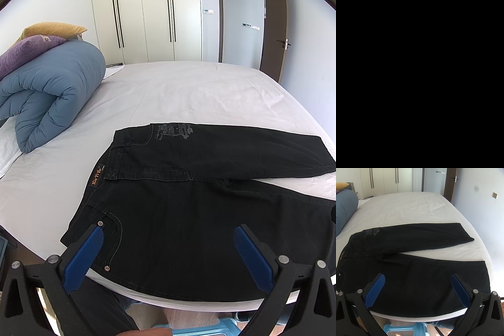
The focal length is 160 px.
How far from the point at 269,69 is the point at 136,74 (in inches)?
114.21

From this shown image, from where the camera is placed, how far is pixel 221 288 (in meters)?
0.200

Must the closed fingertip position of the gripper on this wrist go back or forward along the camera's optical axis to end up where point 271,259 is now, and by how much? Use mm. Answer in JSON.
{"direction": "back", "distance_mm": 66}

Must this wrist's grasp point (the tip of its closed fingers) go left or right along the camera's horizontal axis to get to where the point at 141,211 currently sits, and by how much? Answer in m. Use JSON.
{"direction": "left", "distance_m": 0.053}

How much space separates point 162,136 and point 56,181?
35.1 cm

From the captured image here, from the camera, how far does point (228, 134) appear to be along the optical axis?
1.482 ft

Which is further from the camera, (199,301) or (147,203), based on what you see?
(147,203)

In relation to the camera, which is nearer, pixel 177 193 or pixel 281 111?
pixel 177 193

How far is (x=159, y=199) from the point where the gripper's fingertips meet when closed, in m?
0.201

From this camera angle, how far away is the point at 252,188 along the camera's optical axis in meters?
0.324

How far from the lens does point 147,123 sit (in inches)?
21.40

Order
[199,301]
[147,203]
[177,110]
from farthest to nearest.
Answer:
1. [177,110]
2. [147,203]
3. [199,301]

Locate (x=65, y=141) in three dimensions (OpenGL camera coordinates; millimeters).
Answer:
(-394, 106, -519)

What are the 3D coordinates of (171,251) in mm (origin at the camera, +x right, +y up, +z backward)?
(7, -147, -254)

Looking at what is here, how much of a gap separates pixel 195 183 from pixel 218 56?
3681mm

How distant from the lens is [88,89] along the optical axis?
0.649 meters

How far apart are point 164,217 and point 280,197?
270 millimetres

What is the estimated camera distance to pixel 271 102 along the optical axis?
661mm

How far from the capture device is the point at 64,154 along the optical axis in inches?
18.44

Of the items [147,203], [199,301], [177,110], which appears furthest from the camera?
[177,110]

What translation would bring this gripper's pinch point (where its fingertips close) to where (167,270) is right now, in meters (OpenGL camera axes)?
(0.000, -0.132, -0.103)

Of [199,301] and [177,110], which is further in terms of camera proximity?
[177,110]

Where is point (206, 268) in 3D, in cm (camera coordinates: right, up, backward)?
(6.7, -17.2, -22.8)

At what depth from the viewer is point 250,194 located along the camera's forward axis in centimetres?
31.4

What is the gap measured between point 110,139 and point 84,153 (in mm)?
100

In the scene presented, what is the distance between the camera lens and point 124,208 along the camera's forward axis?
1.038ft

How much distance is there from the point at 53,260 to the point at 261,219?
1.109 feet
